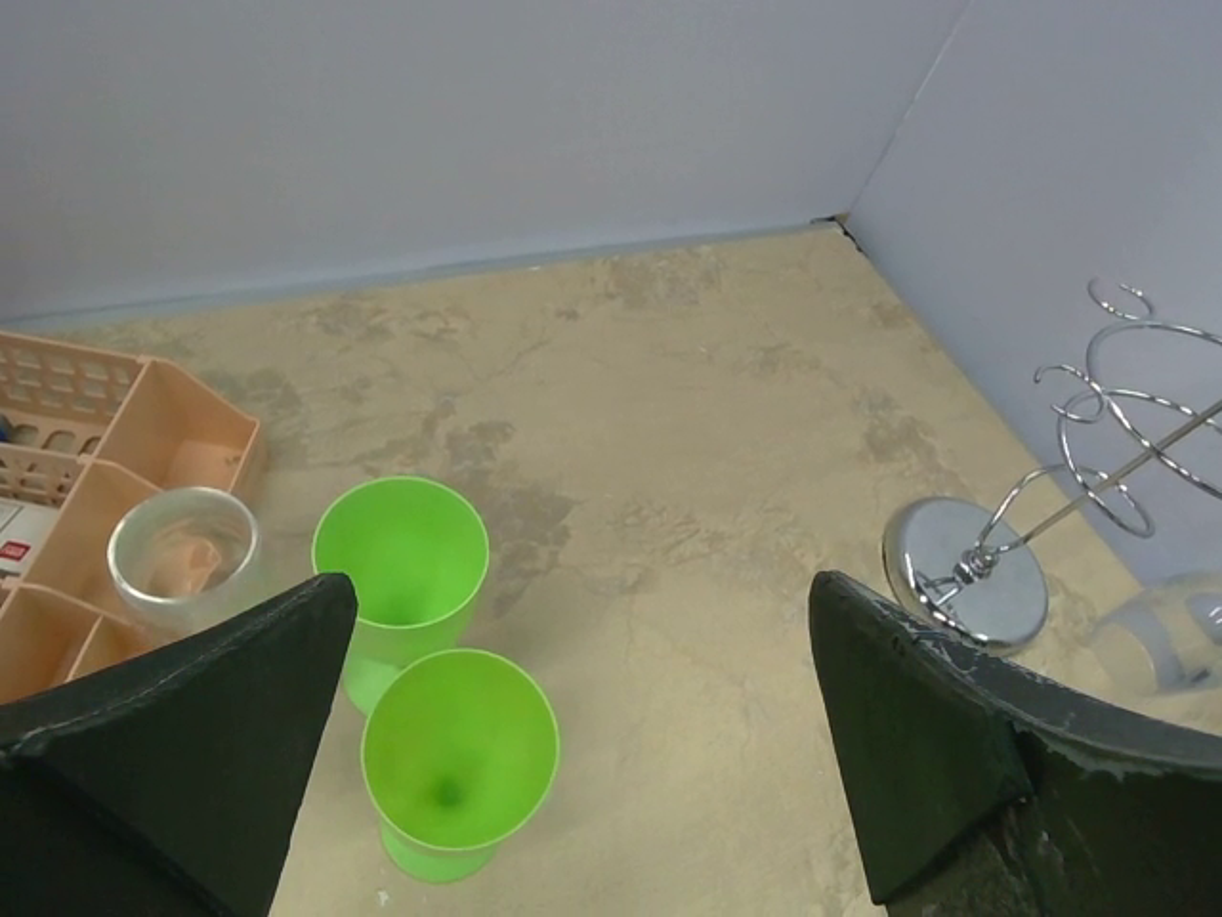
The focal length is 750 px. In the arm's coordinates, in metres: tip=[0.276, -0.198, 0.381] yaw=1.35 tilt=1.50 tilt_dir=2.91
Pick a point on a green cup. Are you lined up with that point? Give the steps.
Green cup: at (409, 539)
Going straight down, the gripper lands at: (463, 886)
Offset right in the image: about -0.056 m
Offset up in the image: about 0.148 m
Image right, in the arm's axes = (cos(yaw), sin(yaw)) = (cos(1.35), sin(1.35)) = (0.219, 0.976)
Image up, in the arm's axes = (-sin(yaw), cos(yaw)) = (-0.976, 0.219)
Move = offset right * image right + offset up * image up = -0.056 * (0.219, 0.976) + 0.148 * (-0.976, 0.219) = (-0.157, -0.022) m
Target = tip + move = (0.276, -0.198) + (-0.157, -0.022) = (0.119, -0.220) m
Length of the move = sqrt((-0.157)^2 + (-0.022)^2) = 0.159 m
Lined up (within 0.02 m)? 0.159 >= 0.02, so no
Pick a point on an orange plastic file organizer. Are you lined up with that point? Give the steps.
Orange plastic file organizer: at (111, 428)
Going straight down, the gripper lands at: (463, 886)
Offset right in the image: about -0.241 m
Offset up in the image: about 0.216 m
Image right, in the arm's axes = (cos(yaw), sin(yaw)) = (cos(1.35), sin(1.35)) = (0.219, 0.976)
Image up, in the arm's axes = (-sin(yaw), cos(yaw)) = (-0.976, 0.219)
Move = offset right * image right + offset up * image up = -0.241 * (0.219, 0.976) + 0.216 * (-0.976, 0.219) = (-0.264, -0.188) m
Target = tip + move = (0.276, -0.198) + (-0.264, -0.188) = (0.012, -0.386) m
Length of the move = sqrt((-0.264)^2 + (-0.188)^2) = 0.324 m
Lined up (within 0.02 m)? 0.324 >= 0.02, so no
